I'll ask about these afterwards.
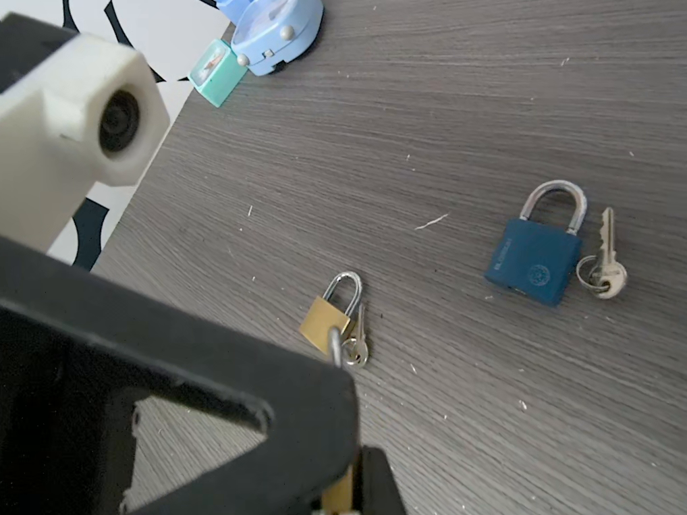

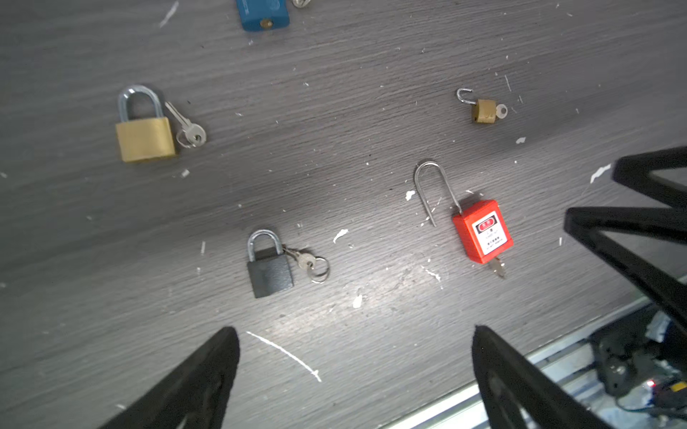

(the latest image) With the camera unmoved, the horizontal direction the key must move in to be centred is right.
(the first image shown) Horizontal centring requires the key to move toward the left.
